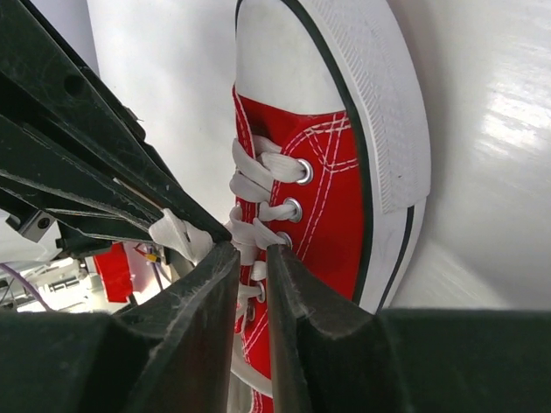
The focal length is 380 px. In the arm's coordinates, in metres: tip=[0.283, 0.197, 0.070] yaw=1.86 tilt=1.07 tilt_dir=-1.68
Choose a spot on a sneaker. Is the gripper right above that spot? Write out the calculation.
Sneaker: at (331, 181)
Where the gripper would land: (282, 236)
Gap right in the image ~ 0.015 m
Gap up in the image ~ 0.030 m
Image right, in the arm's axes = (cos(yaw), sin(yaw)) = (cos(1.86), sin(1.86)) = (-0.285, 0.958)
Image up, in the arm's axes = (-sin(yaw), cos(yaw)) = (-0.958, -0.285)
Move = gap right * image right + gap up * image up = 0.015 * (-0.285, 0.958) + 0.030 * (-0.958, -0.285) = (-0.033, 0.006) m
New position = tip + move = (0.283, 0.197) + (-0.033, 0.006) = (0.250, 0.203) m
Length of the move = sqrt((-0.033)**2 + 0.006**2) = 0.034 m
Lined up (within 0.02 m)? 0.034 >= 0.02, so no
